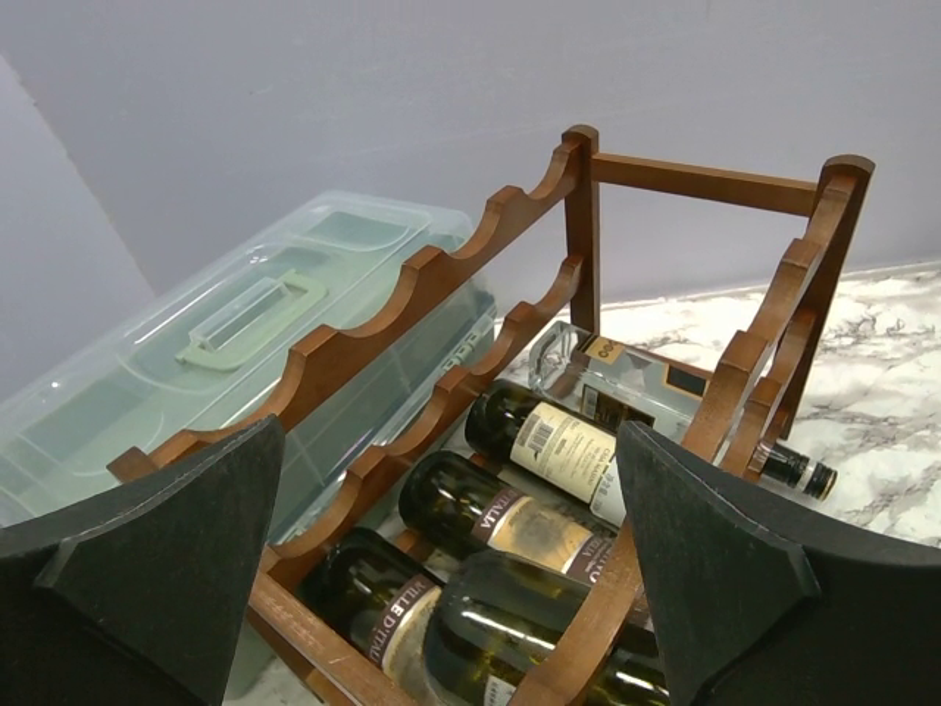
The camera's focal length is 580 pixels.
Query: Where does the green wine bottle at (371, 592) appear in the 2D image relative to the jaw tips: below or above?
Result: below
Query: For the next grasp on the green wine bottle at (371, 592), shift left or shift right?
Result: left
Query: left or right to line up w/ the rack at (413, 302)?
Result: left
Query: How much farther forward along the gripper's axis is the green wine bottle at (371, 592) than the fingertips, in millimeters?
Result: 49
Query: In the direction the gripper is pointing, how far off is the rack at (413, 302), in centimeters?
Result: 19
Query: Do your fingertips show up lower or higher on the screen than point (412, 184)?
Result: lower
